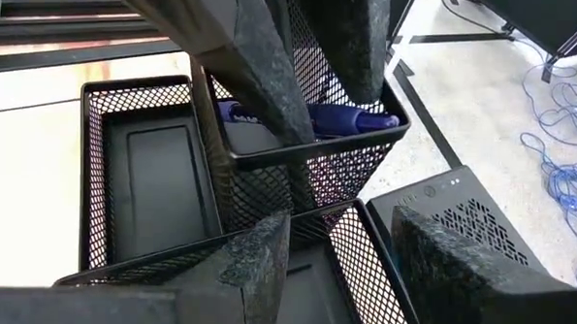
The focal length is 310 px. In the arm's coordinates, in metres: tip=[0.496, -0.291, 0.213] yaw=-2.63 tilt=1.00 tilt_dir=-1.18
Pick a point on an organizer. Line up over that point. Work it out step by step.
Organizer: pixel (345, 300)
Going straight down, the gripper lands at: (277, 321)
Offset right in the image ≈ 0.065 m
Offset up in the image ≈ 0.021 m
Image right, in the arm's axes = (cos(yaw), sin(yaw)) = (cos(-2.63), sin(-2.63)) = (-0.872, -0.490)
Image up, in the arm's axes = (-sin(yaw), cos(yaw)) = (0.490, -0.872)
Move = offset right · image right + offset up · image up = 0.065 · (-0.872, -0.490) + 0.021 · (0.490, -0.872) = (-0.046, -0.050) m
Goal = tip + move = (0.496, -0.291) + (-0.046, -0.050) = (0.450, -0.341) m
Distance to move = √((-0.046)² + (-0.050)²) = 0.068 m
Lined up before the move (within 0.02 m)? 0.068 ≥ 0.02, so no
